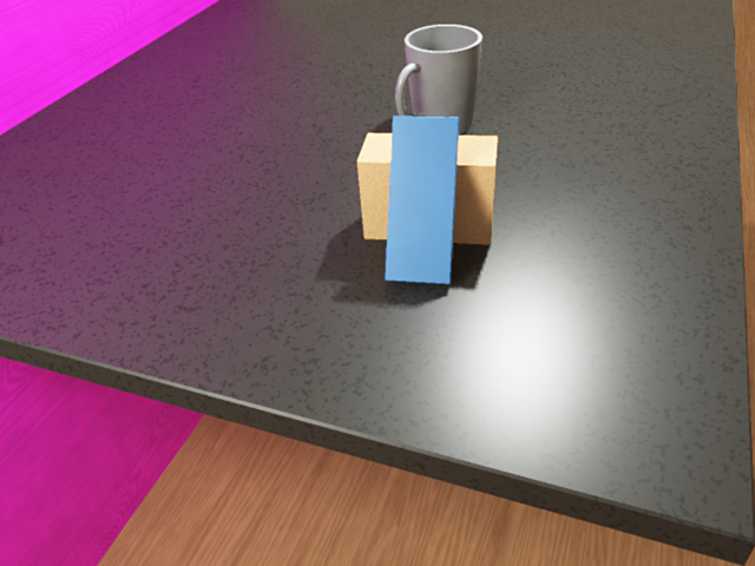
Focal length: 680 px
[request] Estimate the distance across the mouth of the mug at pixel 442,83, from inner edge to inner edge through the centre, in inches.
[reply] 3.1
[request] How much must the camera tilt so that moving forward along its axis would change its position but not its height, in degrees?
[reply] 39
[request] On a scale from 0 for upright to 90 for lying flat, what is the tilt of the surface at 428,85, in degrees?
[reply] 4
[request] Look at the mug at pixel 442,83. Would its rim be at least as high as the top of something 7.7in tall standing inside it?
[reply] No.
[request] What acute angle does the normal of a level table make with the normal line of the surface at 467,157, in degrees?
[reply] 0
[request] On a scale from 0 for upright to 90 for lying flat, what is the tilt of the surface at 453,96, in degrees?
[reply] 5
